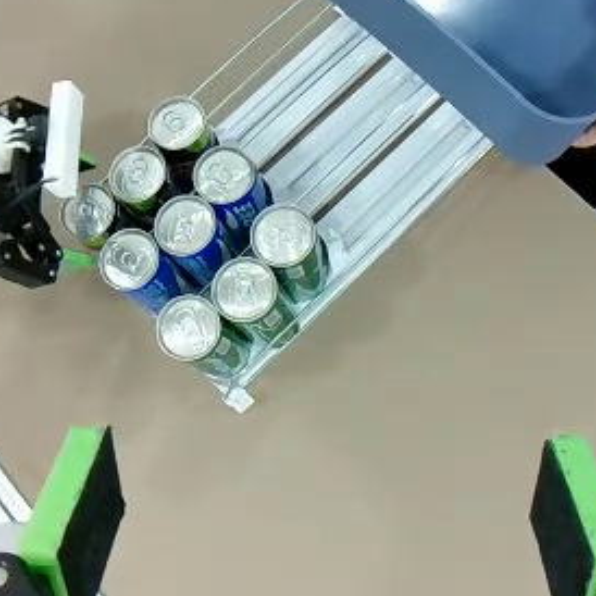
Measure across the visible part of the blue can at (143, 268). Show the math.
Real span ≈ 4.7 cm
Endpoints: (117, 289), (161, 254)
Apparent span = √((161 − 117)² + (289 − 254)²) = 56 px
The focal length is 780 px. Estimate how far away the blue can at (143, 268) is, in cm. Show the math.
Depth = focal length × real span ÷ apparent span = 780 × 4.7 ÷ 56 = 65.5 cm
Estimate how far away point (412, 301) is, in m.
0.728
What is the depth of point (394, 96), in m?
0.785
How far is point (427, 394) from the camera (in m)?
0.702
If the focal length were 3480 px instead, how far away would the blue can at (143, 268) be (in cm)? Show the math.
Depth = focal length × real span ÷ apparent span = 3480 × 4.7 ÷ 56 = 292.1 cm
